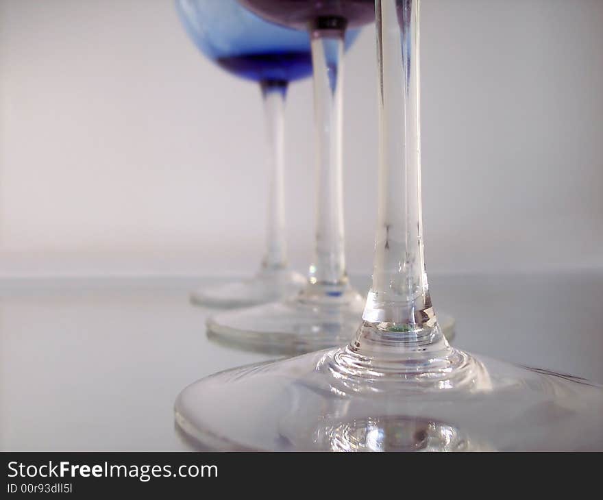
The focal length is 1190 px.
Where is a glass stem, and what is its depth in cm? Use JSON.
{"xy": [328, 155], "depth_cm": 34.7}
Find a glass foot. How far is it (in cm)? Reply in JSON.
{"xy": [295, 327], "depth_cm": 32.3}
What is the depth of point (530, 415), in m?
0.231
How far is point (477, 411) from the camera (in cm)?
23.0
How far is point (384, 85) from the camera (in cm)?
25.1
